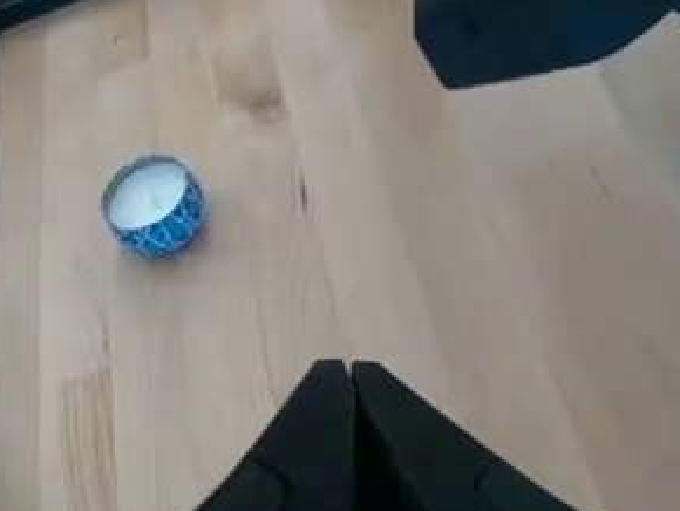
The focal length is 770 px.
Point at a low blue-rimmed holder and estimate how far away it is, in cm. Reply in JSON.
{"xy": [153, 195], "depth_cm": 47.3}
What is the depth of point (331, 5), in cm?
56.8
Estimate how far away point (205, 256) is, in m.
0.478
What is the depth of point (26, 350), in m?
0.481
